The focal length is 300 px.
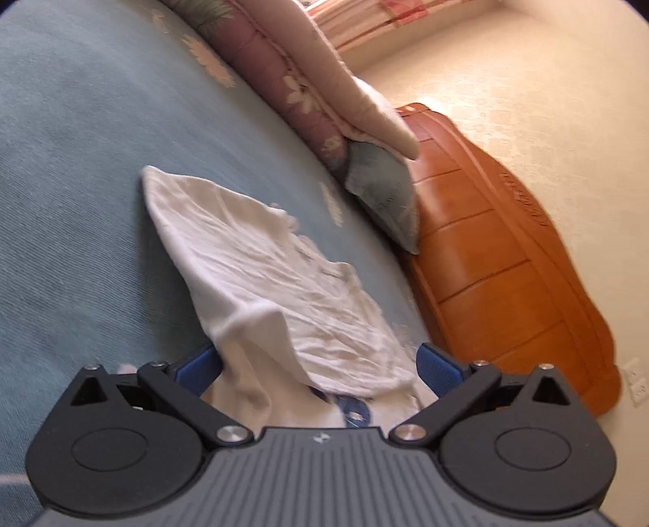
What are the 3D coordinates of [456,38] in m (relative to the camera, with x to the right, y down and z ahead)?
(1.067, -1.865, 1.670)

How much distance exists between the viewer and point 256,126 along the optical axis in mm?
471

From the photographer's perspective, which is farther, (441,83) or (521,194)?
(441,83)

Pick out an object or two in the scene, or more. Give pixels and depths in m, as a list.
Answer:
- sleeve [264,283]: 0.260 m

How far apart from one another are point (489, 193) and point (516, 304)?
1.645ft

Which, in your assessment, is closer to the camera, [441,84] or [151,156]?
[151,156]

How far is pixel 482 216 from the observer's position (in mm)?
1058

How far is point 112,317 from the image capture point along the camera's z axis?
0.119 m

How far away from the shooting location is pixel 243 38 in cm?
50.8

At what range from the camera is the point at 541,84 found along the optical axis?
118.2 centimetres

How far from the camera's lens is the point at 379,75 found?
1.952m

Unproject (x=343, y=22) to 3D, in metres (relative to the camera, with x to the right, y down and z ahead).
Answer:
(0.161, -1.821, 1.622)

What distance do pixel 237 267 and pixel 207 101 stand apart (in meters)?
0.268

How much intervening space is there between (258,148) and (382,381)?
0.378 m

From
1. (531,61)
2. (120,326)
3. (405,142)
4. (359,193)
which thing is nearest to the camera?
(120,326)

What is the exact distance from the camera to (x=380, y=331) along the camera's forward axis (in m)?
0.477

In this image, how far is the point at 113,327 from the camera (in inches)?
4.62

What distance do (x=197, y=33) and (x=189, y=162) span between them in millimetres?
489
